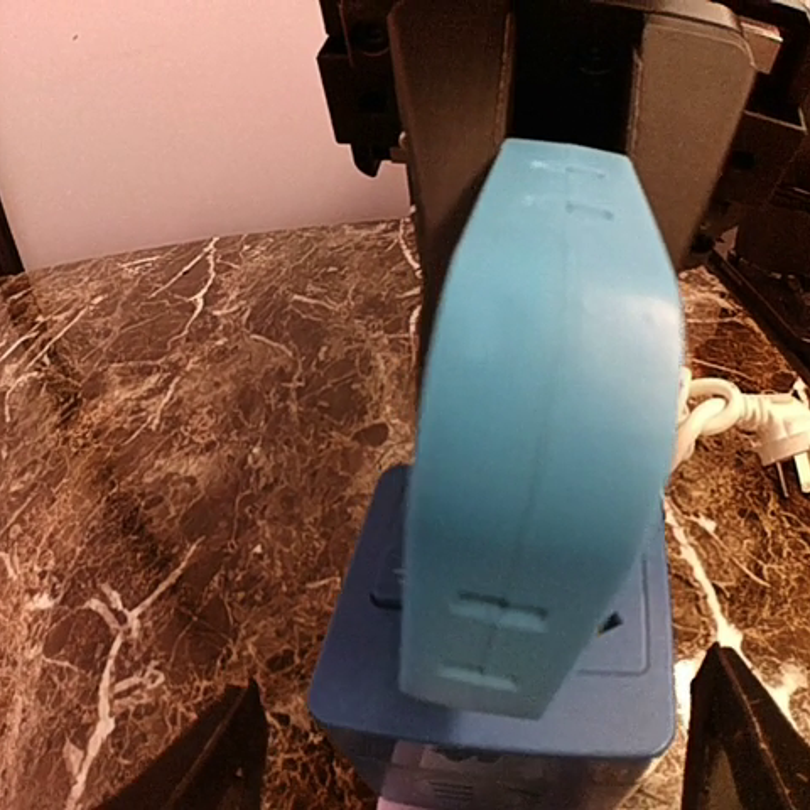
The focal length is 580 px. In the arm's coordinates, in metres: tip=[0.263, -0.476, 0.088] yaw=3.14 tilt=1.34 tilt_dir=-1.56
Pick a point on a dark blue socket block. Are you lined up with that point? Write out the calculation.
Dark blue socket block: pixel (377, 677)
Where the gripper would land if lowered straight down: (450, 808)
Offset right in the image ≈ -0.008 m
Offset up in the image ≈ -0.001 m
Image right, in the arm's axes = (cos(yaw), sin(yaw)) = (cos(3.14), sin(3.14)) = (-1.000, 0.002)
Image up, in the arm's axes = (-sin(yaw), cos(yaw)) = (-0.002, -1.000)
Move = offset right · image right + offset up · image up = -0.008 · (-1.000, 0.002) + (-0.001) · (-0.002, -1.000) = (0.008, 0.001) m
Target = tip + move = (0.263, -0.476) + (0.008, 0.001) = (0.271, -0.475) m
Length of the move = √(0.008² + 0.001²) = 0.008 m
Lined up (within 0.02 m)? 0.008 < 0.02, so yes
